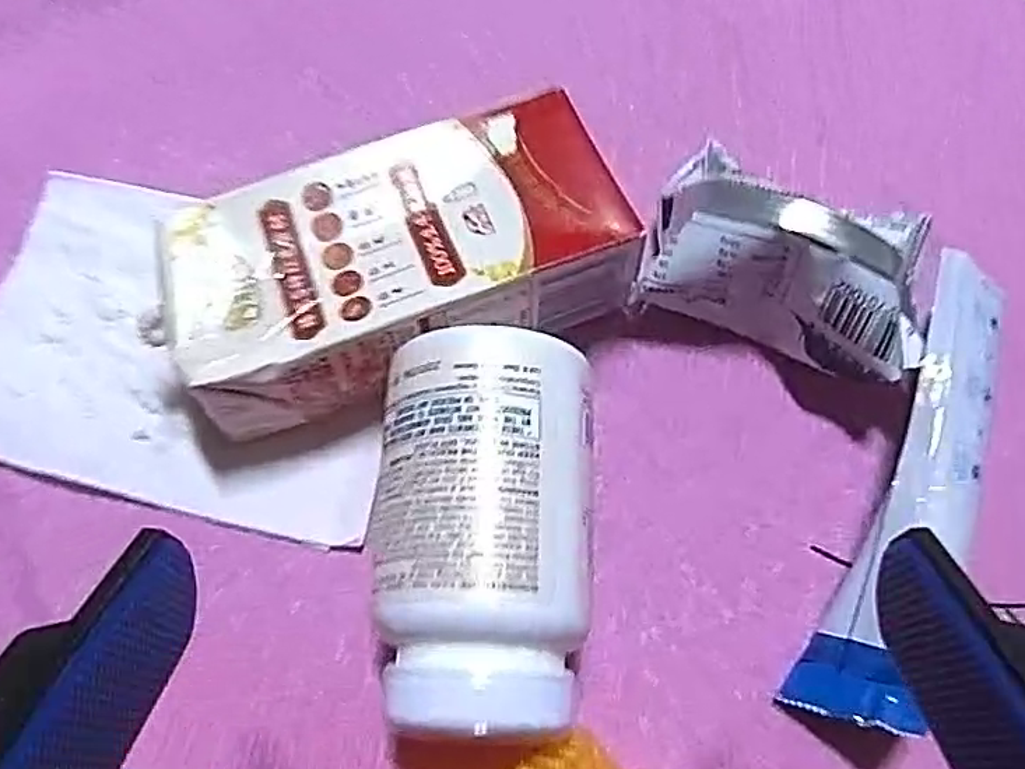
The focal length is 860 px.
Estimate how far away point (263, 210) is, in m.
0.20
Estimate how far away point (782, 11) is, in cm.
29.6
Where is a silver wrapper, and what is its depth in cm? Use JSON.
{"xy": [779, 269], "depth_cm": 20.9}
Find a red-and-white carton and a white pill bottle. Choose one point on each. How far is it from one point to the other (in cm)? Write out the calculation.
Red-and-white carton: pixel (400, 269), depth ≈ 19.9 cm
White pill bottle: pixel (484, 523), depth ≈ 16.1 cm
Offset across the image ≈ 5.5 cm
Depth offset = 19.9 - 16.1 = 3.8 cm
Straight-line distance = sqrt(offset across the image^2 + depth offset^2) = sqrt(5.5^2 + 3.8^2) = 6.7 cm
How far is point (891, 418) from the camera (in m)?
0.22
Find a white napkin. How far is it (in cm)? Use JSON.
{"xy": [79, 353], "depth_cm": 22.1}
